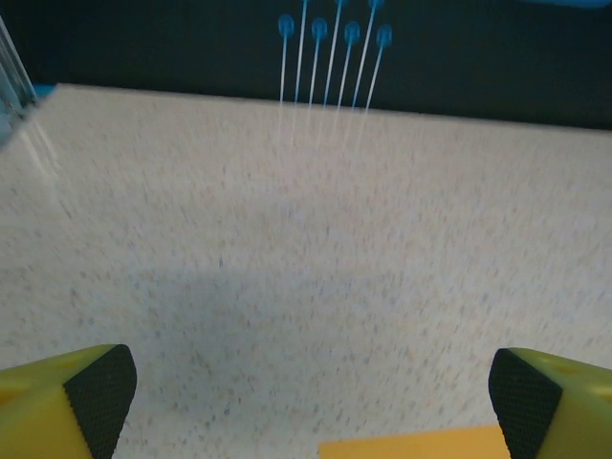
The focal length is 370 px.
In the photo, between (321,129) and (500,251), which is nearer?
(500,251)

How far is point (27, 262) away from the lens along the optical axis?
0.900 ft

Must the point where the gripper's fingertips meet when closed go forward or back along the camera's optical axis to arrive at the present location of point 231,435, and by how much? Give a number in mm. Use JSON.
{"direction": "forward", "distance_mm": 119}

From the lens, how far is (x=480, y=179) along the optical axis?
1.319ft

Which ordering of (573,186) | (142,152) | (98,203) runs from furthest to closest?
(573,186), (142,152), (98,203)

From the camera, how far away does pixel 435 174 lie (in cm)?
39.9

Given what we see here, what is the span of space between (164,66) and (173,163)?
16.6 centimetres

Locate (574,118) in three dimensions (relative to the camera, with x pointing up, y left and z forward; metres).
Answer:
(0.154, -0.372, 0.510)

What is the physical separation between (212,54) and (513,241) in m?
0.390

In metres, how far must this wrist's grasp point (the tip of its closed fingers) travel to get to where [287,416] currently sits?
0.151

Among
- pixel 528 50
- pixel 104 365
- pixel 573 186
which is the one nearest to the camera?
pixel 104 365

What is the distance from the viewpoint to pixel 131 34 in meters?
0.430

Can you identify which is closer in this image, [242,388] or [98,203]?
[242,388]

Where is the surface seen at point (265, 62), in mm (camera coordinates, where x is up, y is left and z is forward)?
(202, 49, 451)

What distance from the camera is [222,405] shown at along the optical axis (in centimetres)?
22.2

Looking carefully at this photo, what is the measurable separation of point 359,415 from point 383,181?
0.756ft

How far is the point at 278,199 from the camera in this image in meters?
0.348

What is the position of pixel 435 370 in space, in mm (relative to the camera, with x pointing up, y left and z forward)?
(-96, -88, 251)

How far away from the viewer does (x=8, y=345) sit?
0.233 m

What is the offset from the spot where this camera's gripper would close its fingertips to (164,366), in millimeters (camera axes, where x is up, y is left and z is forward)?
(-53, 90, 141)

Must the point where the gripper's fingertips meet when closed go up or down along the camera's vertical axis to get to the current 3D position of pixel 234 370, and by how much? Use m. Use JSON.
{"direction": "down", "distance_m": 0.056}

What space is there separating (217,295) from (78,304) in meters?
0.094

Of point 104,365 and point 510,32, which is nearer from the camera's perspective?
point 104,365

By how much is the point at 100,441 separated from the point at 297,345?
0.590 feet

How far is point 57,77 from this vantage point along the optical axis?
464mm

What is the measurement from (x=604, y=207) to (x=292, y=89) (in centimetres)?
38.0

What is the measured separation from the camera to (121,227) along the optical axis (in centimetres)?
30.6
